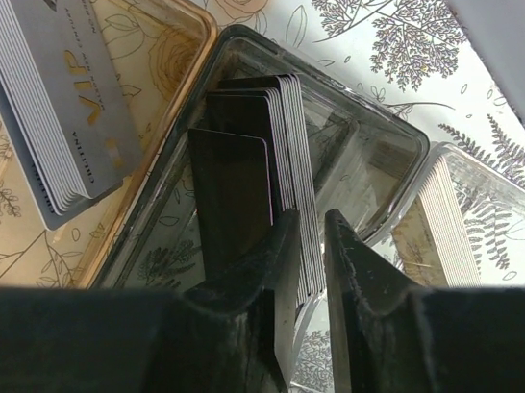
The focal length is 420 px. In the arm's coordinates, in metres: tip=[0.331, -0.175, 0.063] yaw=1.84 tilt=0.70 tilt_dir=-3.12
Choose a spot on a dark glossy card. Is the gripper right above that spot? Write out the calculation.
Dark glossy card: pixel (229, 155)
Going straight down, the gripper lands at: (288, 180)
Gap right in the image: about -0.028 m
Gap up in the image: about 0.022 m
Image right, in the arm's axes = (cos(yaw), sin(yaw)) = (cos(1.84), sin(1.84)) = (-0.266, 0.964)
Image up, in the arm's axes = (-sin(yaw), cos(yaw)) = (-0.964, -0.266)
Move = gap right * image right + gap up * image up = -0.028 * (-0.266, 0.964) + 0.022 * (-0.964, -0.266) = (-0.014, -0.033) m
New position = tip + move = (0.331, -0.175) + (-0.014, -0.033) = (0.317, -0.208) m
Length of the move = sqrt((-0.014)^2 + (-0.033)^2) = 0.036 m
Lined up (within 0.02 m)? 0.036 >= 0.02, so no
